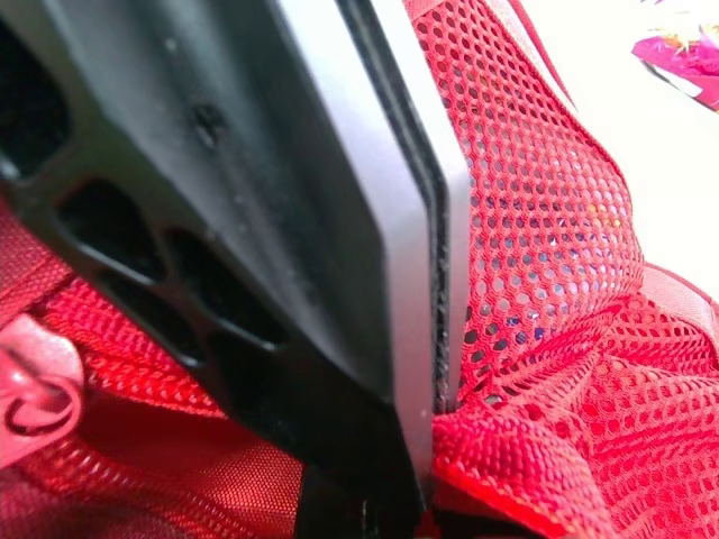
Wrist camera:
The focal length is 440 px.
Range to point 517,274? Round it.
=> 9 centimeters.
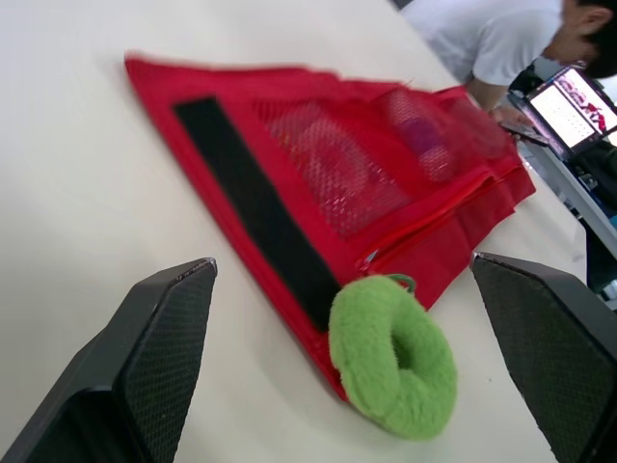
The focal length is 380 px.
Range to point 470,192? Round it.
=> 26 centimeters.
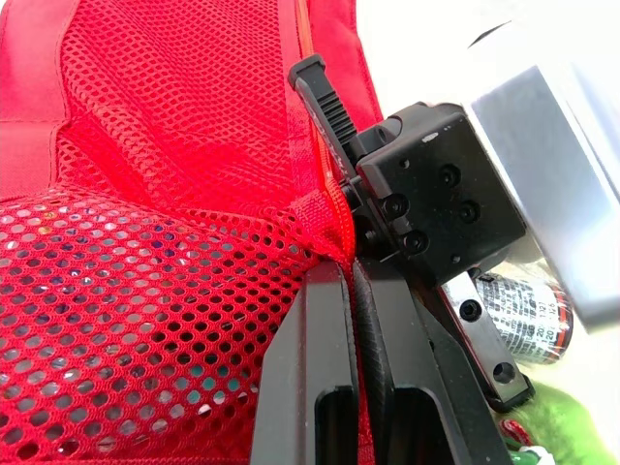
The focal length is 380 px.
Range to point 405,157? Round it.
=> 8 centimeters.
